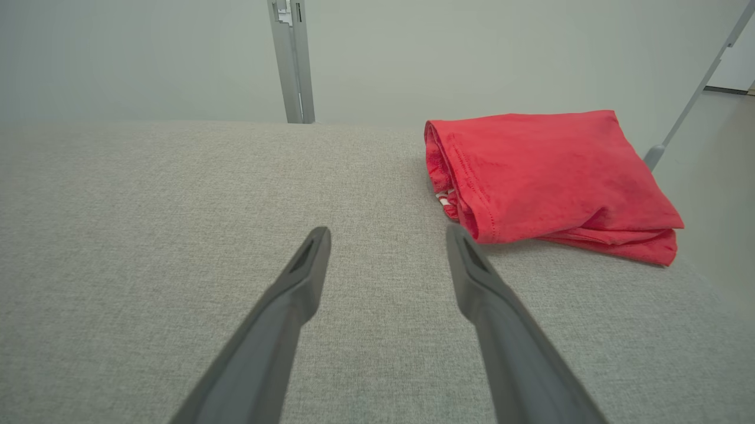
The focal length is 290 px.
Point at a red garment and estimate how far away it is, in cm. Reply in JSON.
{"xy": [541, 177], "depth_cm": 24.3}
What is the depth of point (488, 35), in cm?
58.4
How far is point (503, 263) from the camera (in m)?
0.235
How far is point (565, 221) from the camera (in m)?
0.233
